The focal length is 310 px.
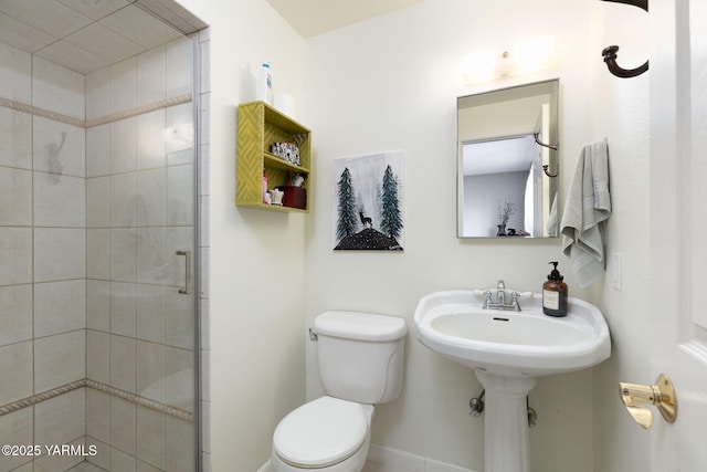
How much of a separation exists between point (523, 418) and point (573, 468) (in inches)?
18.3

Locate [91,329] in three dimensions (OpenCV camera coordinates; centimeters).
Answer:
(-123, 44, 145)

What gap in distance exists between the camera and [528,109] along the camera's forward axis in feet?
4.67

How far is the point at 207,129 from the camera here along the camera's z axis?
128 cm

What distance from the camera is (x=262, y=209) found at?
1.51 metres

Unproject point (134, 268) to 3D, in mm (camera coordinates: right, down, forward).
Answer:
(-990, 145, 1393)

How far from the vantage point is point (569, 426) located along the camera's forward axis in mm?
1346

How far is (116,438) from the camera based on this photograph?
1388mm

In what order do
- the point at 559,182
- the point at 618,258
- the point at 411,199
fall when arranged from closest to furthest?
1. the point at 618,258
2. the point at 559,182
3. the point at 411,199

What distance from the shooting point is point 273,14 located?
1626 millimetres

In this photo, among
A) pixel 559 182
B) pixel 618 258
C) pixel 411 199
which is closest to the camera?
pixel 618 258

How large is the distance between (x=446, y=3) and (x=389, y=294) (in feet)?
4.98

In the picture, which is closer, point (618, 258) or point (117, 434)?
point (618, 258)

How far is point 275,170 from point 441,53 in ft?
3.41

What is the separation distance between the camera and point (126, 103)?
1377mm

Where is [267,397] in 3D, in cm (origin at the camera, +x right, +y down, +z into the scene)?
(-43, 82, 156)

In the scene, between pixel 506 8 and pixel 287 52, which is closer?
pixel 506 8

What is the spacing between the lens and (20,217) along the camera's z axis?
3.92 ft

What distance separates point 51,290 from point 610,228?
7.37ft

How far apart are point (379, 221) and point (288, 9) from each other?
122 centimetres

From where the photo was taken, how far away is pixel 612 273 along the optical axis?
1.05m

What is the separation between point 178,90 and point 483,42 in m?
1.42
